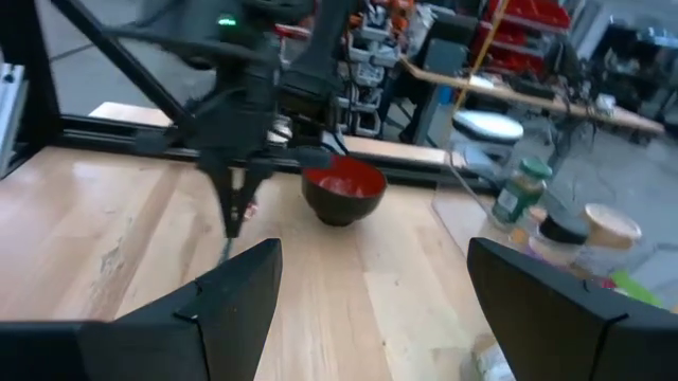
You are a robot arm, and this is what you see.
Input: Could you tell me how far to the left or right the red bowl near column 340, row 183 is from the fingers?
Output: Maybe 0.012 m left.
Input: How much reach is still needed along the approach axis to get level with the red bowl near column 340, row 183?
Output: 0.368 m along the approach axis.
